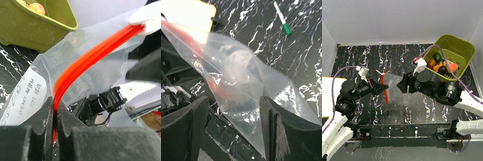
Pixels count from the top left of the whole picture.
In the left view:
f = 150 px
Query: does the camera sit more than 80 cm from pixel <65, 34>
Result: no
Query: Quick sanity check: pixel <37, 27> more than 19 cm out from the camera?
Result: yes
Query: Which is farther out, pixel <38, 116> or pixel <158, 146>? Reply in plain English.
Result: Pixel <38, 116> is the more distant one.
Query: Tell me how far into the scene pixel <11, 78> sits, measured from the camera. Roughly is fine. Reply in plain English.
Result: It's roughly 40 cm from the lens.
